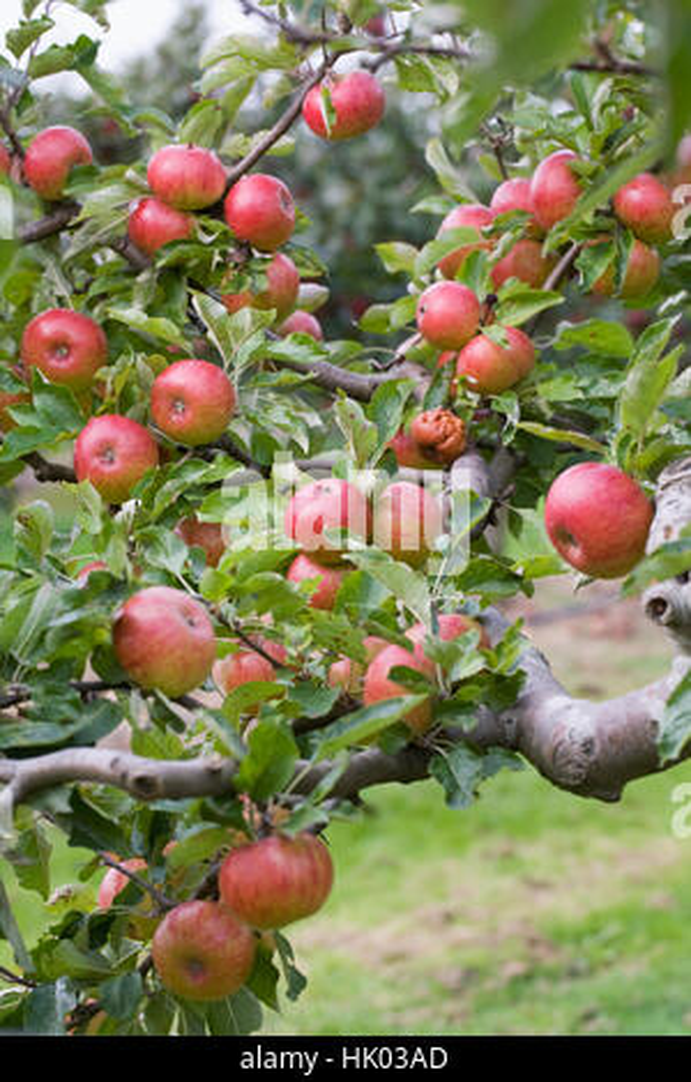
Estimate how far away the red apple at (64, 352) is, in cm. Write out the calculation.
Edges: (20, 347), (107, 347)
True span ≈ 7.2 cm
Span in the image = 107 − 20 = 87 px
Focal length ≈ 2630 px
Depth = focal length × true span / span in the image = 2630 × 7.2 / 87 = 217.7 cm
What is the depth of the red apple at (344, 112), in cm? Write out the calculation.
Edges: (302, 105), (385, 105)
True span ≈ 7.3 cm
Span in the image = 385 − 302 = 83 px
Depth = focal length × true span / span in the image = 2630 × 7.3 / 83 = 231.3 cm
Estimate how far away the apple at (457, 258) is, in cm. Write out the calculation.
Edges: (486, 206), (442, 276)
True span ≈ 7.4 cm
Span in the image = √((486 − 442)² + (276 − 206)²) = 83 px
Depth = focal length × true span / span in the image = 2630 × 7.4 / 83 = 234.5 cm
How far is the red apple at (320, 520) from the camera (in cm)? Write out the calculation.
Edges: (284, 519), (369, 519)
True span ≈ 6.4 cm
Span in the image = 369 − 284 = 85 px
Depth = focal length × true span / span in the image = 2630 × 6.4 / 85 = 198.0 cm
